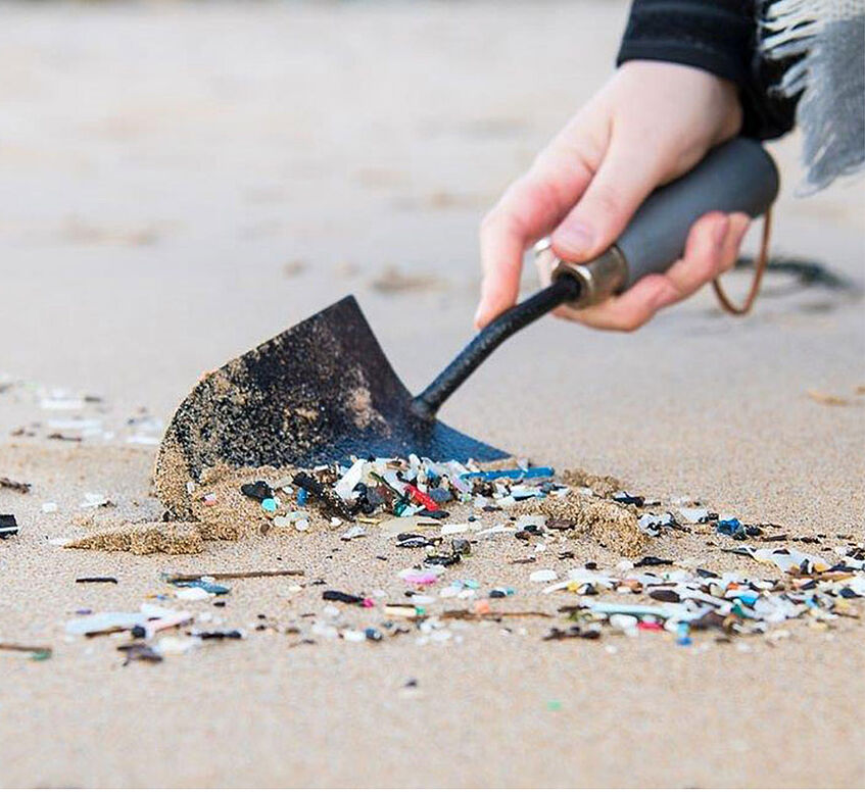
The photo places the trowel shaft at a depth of 0.858 m.
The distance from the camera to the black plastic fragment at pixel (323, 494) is 0.740 m.
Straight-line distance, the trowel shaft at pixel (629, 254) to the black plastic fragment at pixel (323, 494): 0.190 m.
